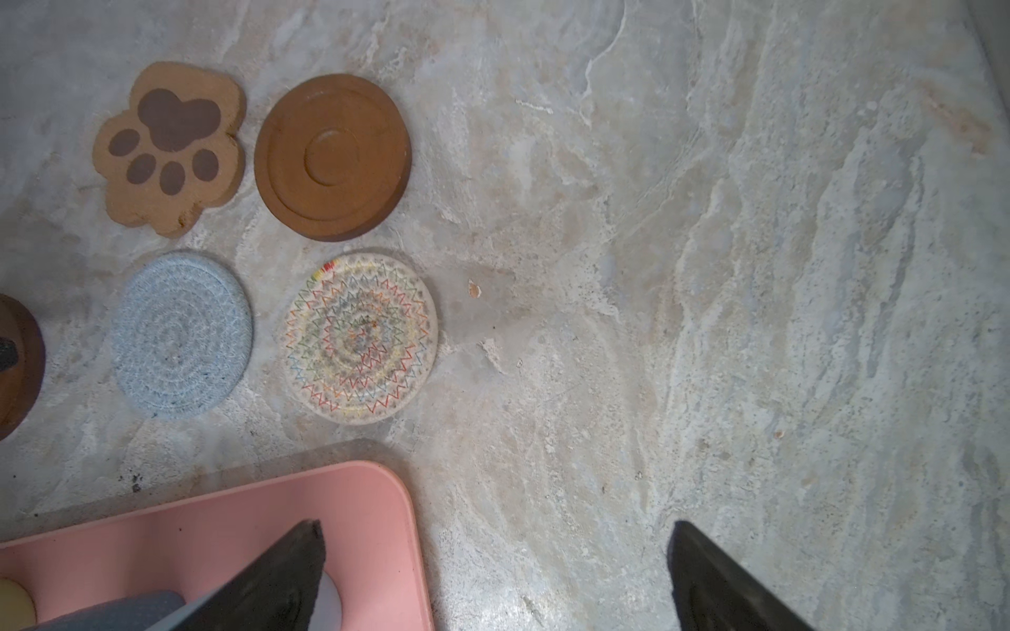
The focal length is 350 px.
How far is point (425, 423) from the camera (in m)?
0.230
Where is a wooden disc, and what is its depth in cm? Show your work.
Location: (334, 141)
Opposite edges: (288, 225), (379, 88)
Size in the image = √((379 - 288)² + (225 - 88)²) = 164 px
Actual size ≈ 11.0 cm
Distance from the camera = focal length · actual size / size in the image = 350 · 11.0 / 164 = 23.5 cm
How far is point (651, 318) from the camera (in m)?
0.223
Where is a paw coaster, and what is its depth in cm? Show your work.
Location: (166, 152)
Opposite edges: (150, 223), (194, 67)
Size in the image = √((194 - 150)² + (223 - 67)²) = 162 px
Actual size ≈ 11.6 cm
Distance from the camera = focal length · actual size / size in the image = 350 · 11.6 / 162 = 25.1 cm
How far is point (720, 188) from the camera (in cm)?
22.8
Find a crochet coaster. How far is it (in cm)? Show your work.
Location: (359, 343)
Opposite edges: (292, 304), (429, 372)
Size in the image = √((429 - 292)² + (372 - 304)²) = 153 px
Actual size ≈ 10.4 cm
Distance from the camera = focal length · actual size / size in the image = 350 · 10.4 / 153 = 23.8 cm
